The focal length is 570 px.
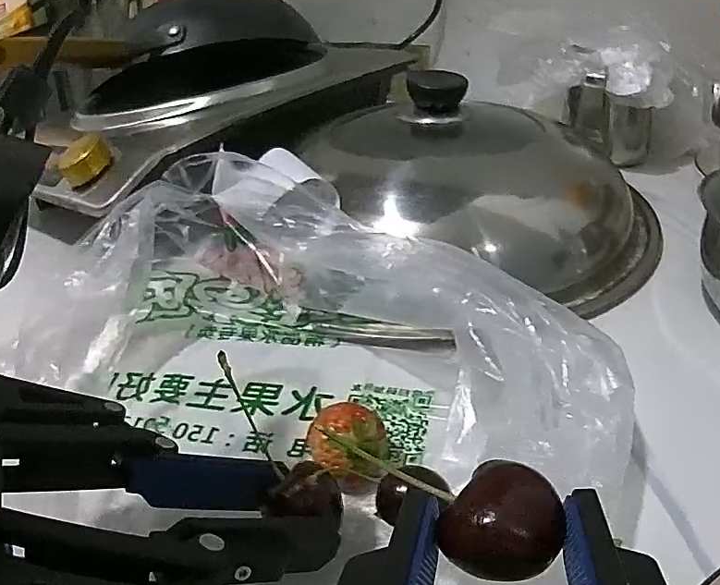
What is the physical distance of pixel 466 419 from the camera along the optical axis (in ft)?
0.750

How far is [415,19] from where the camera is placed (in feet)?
2.120

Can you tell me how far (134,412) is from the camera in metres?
0.275

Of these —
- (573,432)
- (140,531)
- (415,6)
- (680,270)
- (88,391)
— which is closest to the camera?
(573,432)

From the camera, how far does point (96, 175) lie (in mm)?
374

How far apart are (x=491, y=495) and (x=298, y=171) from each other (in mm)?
239

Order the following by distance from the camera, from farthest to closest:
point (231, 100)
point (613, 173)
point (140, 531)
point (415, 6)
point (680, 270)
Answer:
point (415, 6) → point (231, 100) → point (613, 173) → point (680, 270) → point (140, 531)

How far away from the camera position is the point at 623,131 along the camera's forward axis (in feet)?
1.501

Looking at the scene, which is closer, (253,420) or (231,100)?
(253,420)

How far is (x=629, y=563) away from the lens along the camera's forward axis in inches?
3.22

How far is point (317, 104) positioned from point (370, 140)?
143 millimetres

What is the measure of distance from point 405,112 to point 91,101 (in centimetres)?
36.6

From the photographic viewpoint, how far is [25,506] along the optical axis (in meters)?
0.224

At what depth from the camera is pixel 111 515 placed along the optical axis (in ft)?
0.718

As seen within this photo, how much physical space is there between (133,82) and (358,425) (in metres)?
0.472

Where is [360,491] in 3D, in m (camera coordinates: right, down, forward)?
(-0.002, 0.078, 0.216)

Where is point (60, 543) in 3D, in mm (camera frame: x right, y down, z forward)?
(-71, 52, 107)

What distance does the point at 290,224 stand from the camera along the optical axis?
29.3 centimetres

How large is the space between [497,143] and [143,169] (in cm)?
23.5

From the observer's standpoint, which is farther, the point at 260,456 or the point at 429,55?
the point at 429,55

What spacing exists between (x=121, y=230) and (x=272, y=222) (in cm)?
8.3

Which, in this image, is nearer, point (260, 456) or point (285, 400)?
point (260, 456)

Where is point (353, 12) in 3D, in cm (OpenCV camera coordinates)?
(-2.6, -37.0, 69.4)
